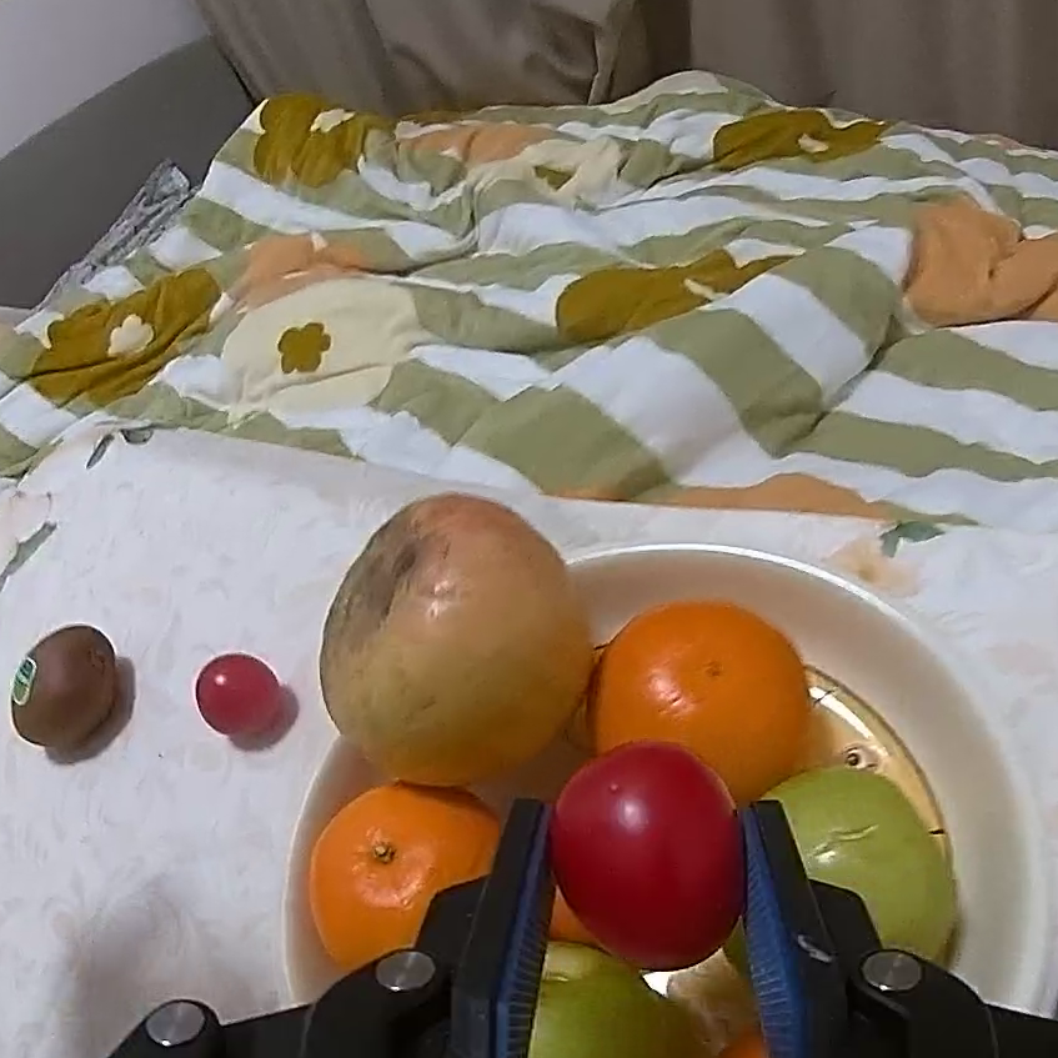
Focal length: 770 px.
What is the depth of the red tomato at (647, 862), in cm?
11.5
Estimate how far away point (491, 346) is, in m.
0.69
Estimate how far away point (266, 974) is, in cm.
20.6
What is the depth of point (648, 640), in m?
0.19
